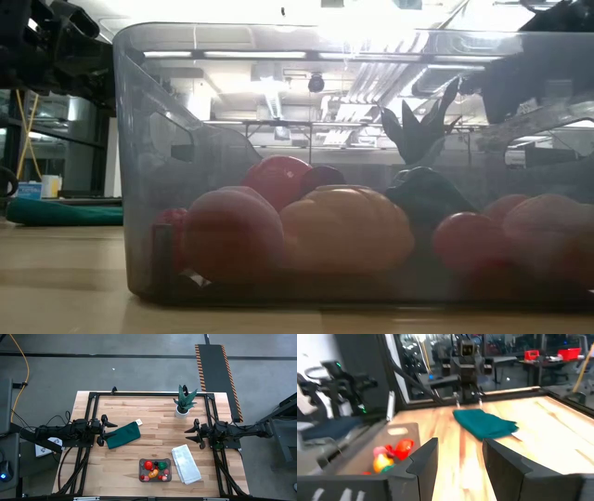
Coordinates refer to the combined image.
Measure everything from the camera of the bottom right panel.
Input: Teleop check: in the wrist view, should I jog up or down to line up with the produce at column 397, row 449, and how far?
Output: Down: 15.2 cm
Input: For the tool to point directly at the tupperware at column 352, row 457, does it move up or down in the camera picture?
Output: Down
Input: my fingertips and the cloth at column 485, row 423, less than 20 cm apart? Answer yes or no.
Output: No
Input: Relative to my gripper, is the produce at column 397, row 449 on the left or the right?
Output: Left
